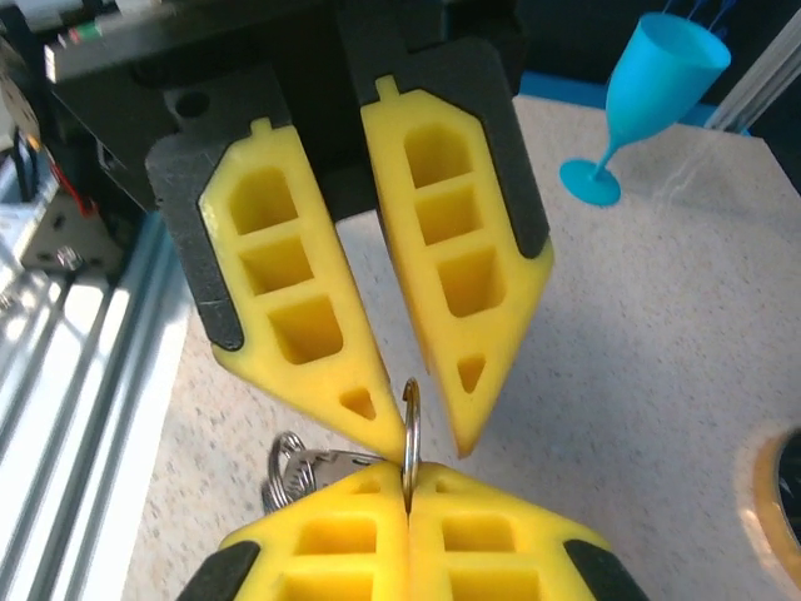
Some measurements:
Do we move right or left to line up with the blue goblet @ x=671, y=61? Right!
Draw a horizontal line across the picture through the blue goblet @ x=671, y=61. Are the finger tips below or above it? Below
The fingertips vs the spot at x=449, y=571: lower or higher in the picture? Higher
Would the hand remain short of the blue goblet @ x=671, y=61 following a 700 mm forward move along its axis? no
